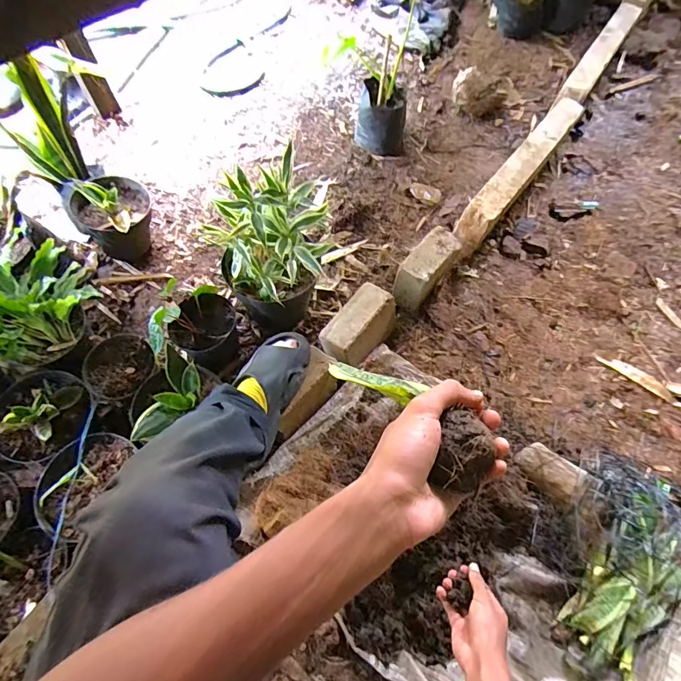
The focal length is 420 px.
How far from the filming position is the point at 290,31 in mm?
1643

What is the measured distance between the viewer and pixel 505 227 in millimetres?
1228

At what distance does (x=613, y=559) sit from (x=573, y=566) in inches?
2.87

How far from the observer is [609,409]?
1.010 meters

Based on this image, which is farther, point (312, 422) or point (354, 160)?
point (354, 160)

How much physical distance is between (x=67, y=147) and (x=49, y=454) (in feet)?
2.363

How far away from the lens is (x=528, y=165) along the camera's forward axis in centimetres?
116.8

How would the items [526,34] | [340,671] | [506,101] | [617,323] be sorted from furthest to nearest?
[526,34] > [506,101] > [617,323] > [340,671]

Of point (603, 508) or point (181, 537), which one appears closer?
point (181, 537)

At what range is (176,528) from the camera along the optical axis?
0.292 m

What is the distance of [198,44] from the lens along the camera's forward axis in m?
1.606

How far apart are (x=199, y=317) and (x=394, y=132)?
2.791 feet

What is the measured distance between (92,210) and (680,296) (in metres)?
1.590

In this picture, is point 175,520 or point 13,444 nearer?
point 175,520

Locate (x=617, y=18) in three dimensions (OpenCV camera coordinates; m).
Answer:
(1.007, -1.171, 1.543)

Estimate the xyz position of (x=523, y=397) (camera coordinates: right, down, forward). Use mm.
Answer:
(439, 138, 1016)

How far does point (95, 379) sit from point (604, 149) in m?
1.688

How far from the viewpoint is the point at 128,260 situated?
3.772ft

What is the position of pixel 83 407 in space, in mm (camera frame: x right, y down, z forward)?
(-519, 135, 856)

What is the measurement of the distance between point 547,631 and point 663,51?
6.933ft

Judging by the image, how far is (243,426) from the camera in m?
0.559

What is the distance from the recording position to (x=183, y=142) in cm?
137.6

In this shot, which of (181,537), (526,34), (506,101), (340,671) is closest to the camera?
(181,537)
